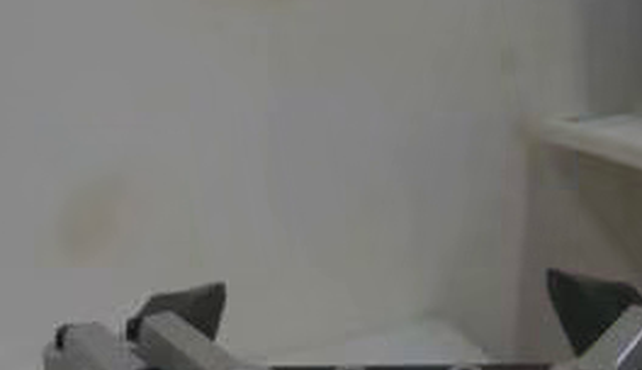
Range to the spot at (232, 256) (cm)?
Approx. 66.1 cm.

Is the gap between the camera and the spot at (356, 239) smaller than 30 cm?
No.

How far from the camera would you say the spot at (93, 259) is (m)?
Approx. 0.631 m.

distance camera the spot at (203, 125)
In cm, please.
Approx. 63.5 cm.

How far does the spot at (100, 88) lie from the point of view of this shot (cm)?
Approx. 60.9 cm.

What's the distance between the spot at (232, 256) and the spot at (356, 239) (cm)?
Approx. 10.6 cm.

